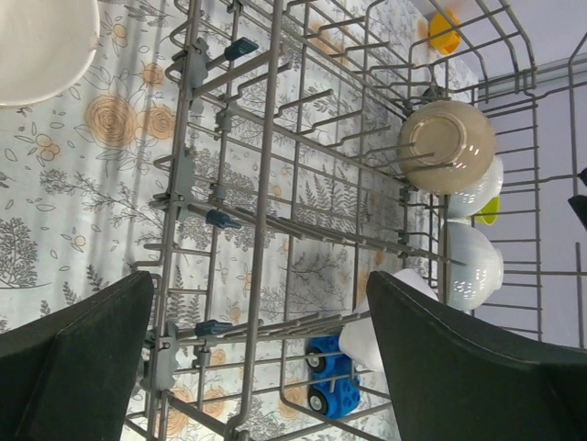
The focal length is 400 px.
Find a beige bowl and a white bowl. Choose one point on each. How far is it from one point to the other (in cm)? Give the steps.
Beige bowl: pixel (448, 132), depth ≈ 43.7 cm
White bowl: pixel (472, 197), depth ≈ 50.1 cm
Difference in the image plane ≈ 9.1 cm
Depth difference = 50.1 − 43.7 = 6.4 cm
Distance = √(difference in the image plane² + depth difference²) = √(9.1² + 6.4²) = 11.1 cm
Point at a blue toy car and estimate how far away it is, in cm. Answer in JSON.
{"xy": [335, 395], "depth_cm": 42.7}
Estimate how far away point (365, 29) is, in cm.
49.2
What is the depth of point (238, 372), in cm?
37.5
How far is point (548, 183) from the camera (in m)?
0.755
